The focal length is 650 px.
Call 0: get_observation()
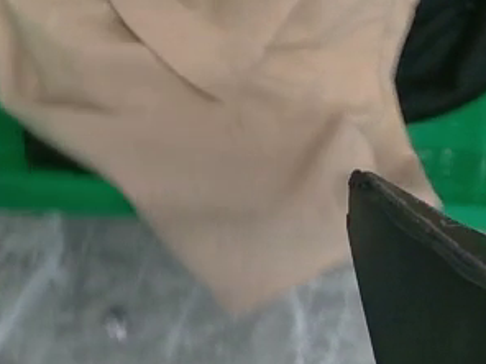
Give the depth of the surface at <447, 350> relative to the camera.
99 millimeters
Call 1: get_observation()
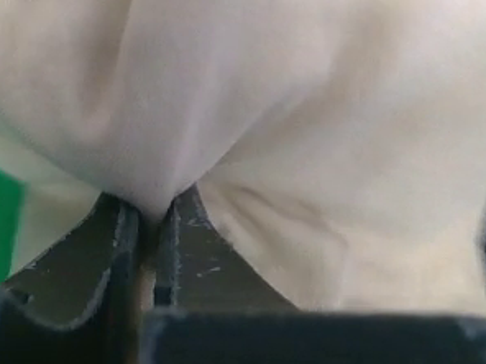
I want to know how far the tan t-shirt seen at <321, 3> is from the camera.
130 millimeters
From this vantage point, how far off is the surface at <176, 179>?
122 millimeters
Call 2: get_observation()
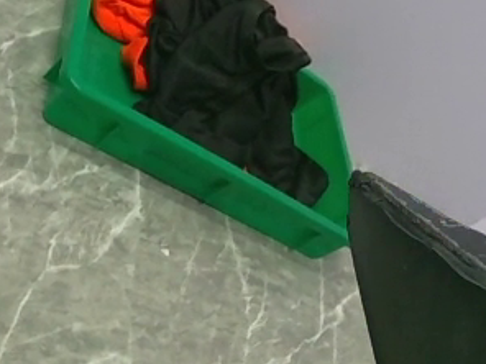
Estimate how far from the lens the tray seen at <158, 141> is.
533 millimeters
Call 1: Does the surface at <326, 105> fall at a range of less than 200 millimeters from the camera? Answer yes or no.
yes
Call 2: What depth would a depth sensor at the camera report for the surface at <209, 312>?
555 millimeters
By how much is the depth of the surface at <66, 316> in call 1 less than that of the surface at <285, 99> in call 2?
658 millimeters
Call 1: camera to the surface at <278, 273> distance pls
184 millimeters
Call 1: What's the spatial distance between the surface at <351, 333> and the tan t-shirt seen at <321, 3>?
106 millimeters
